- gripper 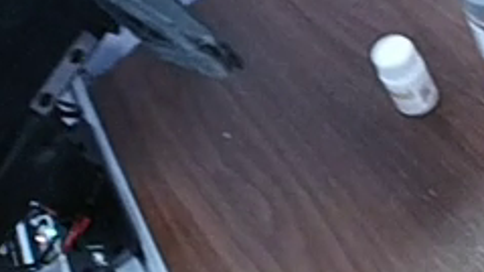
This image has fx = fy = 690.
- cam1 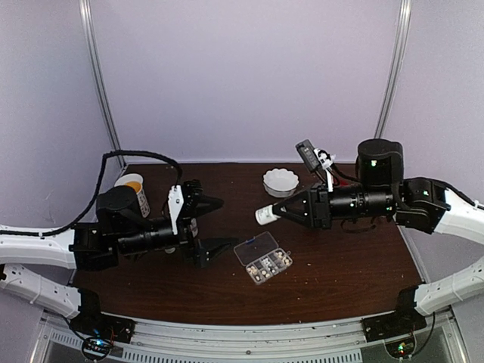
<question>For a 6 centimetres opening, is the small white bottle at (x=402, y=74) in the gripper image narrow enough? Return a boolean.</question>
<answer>True</answer>
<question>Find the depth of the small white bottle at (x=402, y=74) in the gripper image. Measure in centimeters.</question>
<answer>47.5 centimetres</answer>
